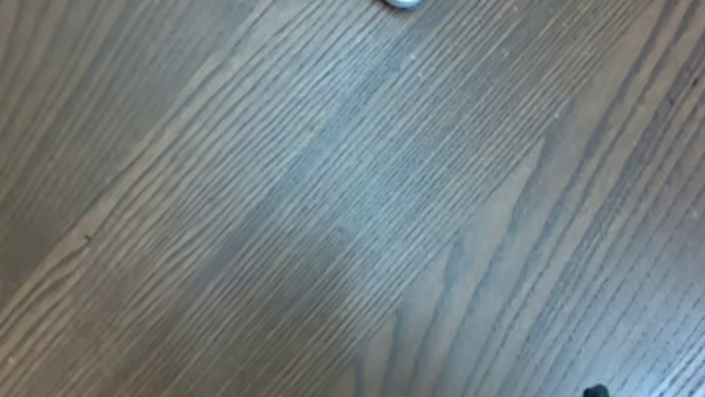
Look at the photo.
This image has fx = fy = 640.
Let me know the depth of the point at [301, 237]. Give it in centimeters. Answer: ~33.7 cm.
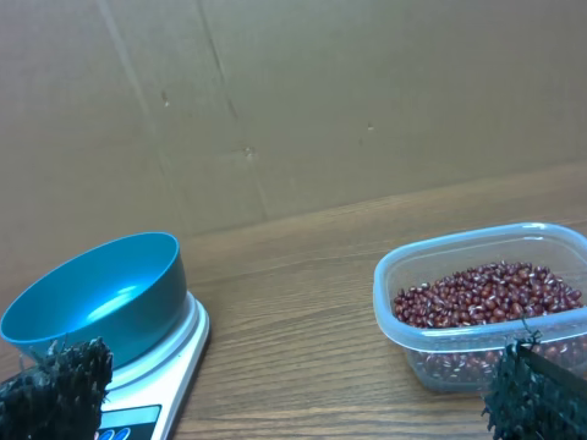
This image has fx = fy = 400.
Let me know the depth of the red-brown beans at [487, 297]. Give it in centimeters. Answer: ~29.3 cm.
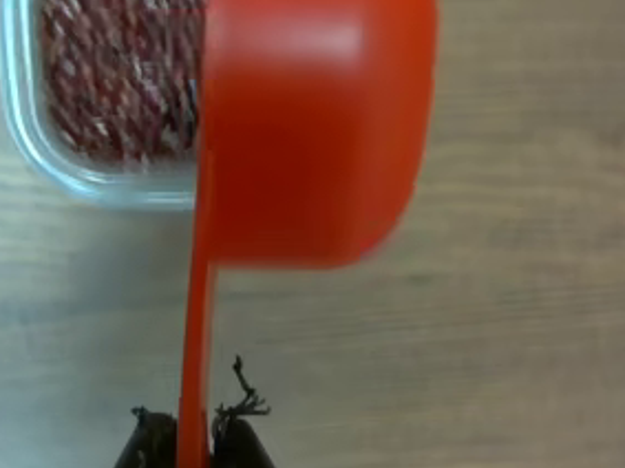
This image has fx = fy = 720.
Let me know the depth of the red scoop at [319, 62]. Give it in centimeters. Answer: ~9.0 cm.
